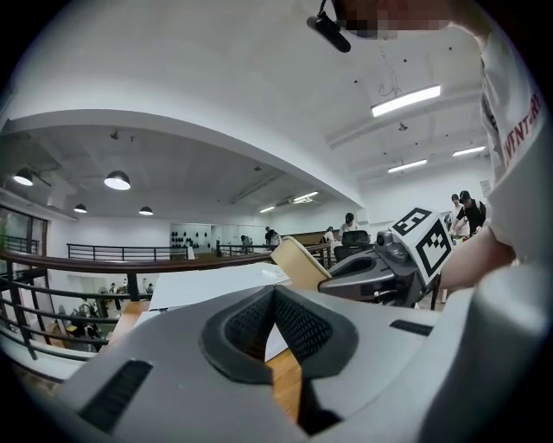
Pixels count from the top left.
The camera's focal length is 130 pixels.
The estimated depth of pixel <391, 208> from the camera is 4.050 meters.
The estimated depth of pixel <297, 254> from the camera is 0.189 meters.
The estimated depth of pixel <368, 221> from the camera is 4.540 meters.
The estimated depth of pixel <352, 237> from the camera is 1.404 meters.
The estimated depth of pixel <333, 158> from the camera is 2.996 meters.
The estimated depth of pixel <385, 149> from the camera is 3.032 meters.
